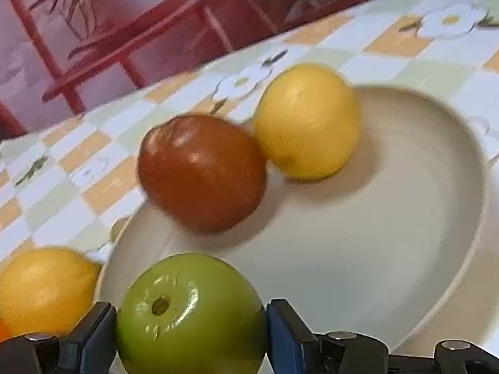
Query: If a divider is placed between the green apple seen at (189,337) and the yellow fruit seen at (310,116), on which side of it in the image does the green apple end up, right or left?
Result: Left
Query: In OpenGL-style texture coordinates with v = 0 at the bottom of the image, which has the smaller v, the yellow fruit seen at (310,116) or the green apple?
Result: The green apple
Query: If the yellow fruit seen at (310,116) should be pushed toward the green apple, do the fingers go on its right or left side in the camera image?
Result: Right
